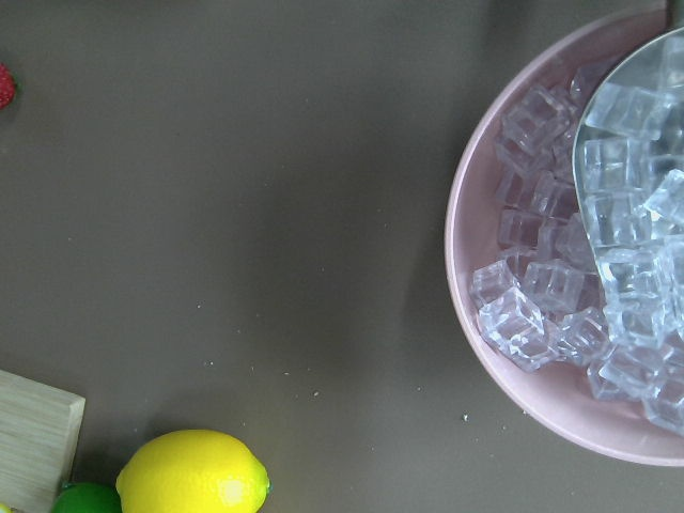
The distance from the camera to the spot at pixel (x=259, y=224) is 33 centimeters.
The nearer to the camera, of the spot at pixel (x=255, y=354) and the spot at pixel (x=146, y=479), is the spot at pixel (x=146, y=479).
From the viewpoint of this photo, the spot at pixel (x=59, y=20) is 33 centimeters away.
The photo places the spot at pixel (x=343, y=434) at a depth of 34 centimeters.
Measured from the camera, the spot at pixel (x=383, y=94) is 32 centimeters away.
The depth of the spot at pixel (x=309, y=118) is 32 centimeters.
